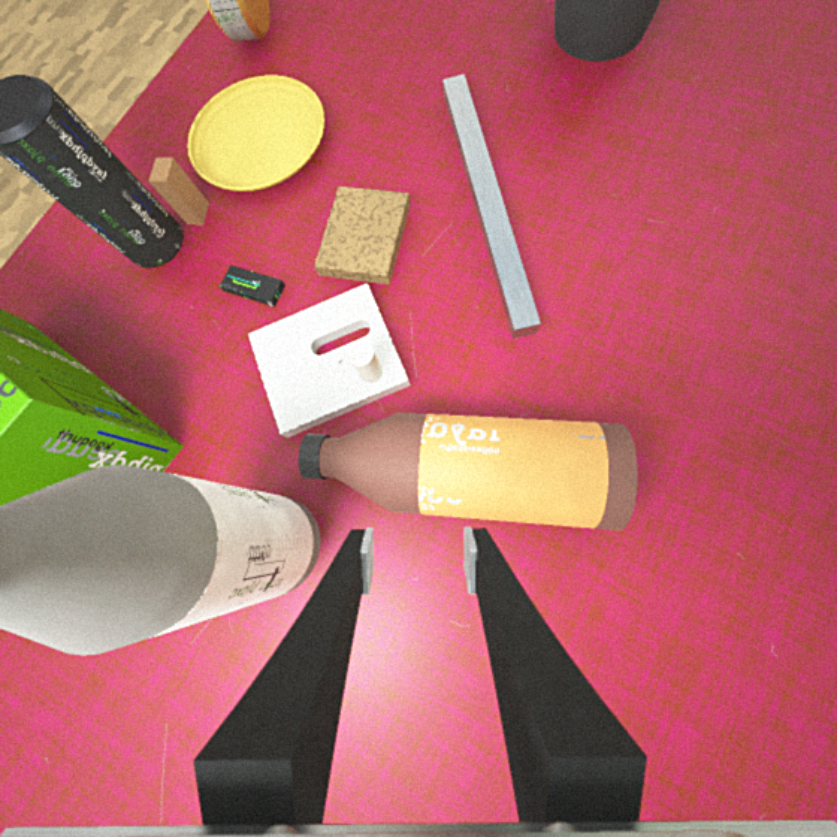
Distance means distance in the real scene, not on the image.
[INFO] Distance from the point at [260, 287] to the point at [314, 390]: 4.2 inches
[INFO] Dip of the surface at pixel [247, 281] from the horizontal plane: 0 deg
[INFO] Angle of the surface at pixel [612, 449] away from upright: 70 deg
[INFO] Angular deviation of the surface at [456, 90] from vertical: 89 deg
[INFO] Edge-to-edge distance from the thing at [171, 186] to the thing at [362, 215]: 4.8 inches
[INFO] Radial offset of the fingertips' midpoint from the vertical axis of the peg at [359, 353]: 5.2 inches
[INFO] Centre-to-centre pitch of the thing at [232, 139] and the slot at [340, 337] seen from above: 9.1 inches
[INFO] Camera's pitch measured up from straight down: 16 deg
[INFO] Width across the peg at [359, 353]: 0.7 inches
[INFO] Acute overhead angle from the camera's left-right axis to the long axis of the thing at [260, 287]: 21 deg
